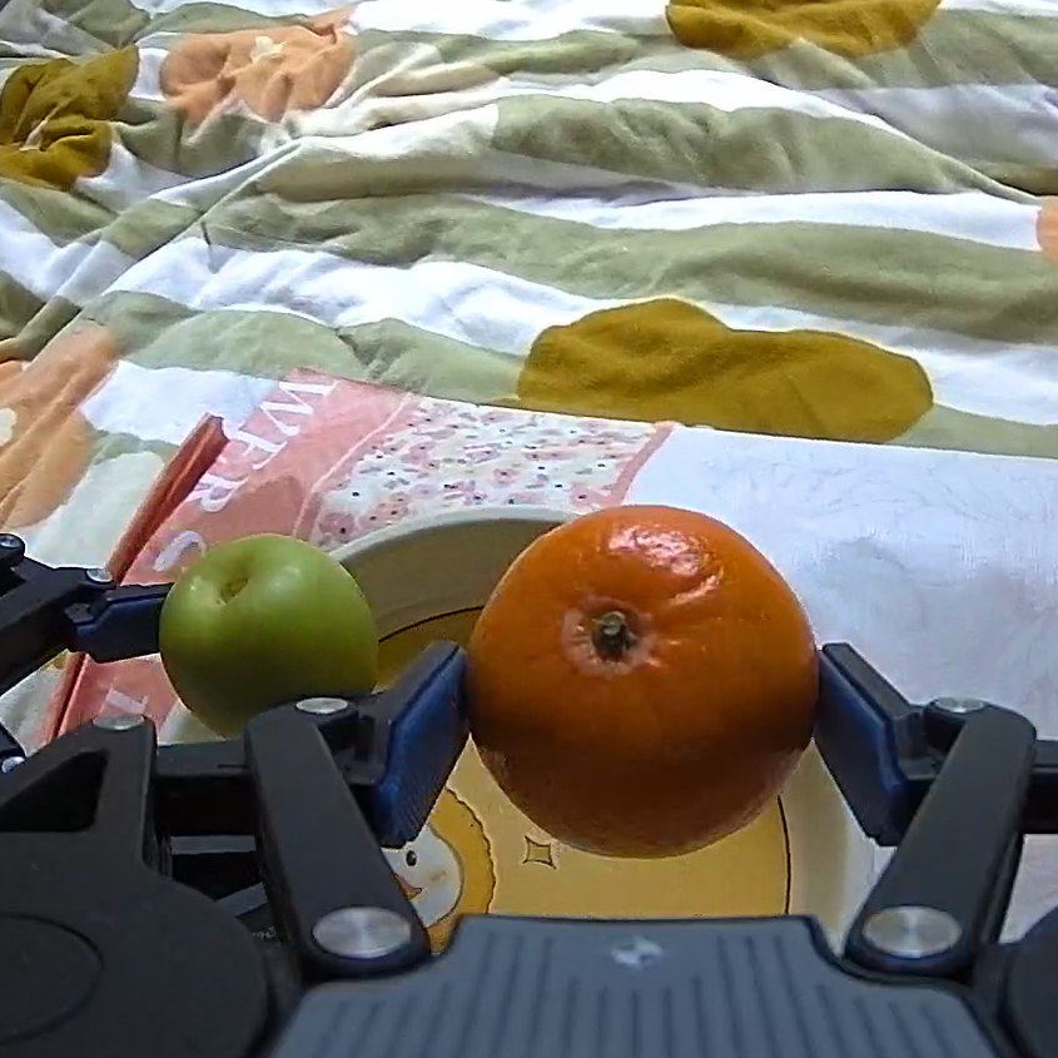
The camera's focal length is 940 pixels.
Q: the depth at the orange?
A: 11.8 cm
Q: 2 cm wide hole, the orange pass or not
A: nope
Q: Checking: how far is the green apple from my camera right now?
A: 19.4 cm
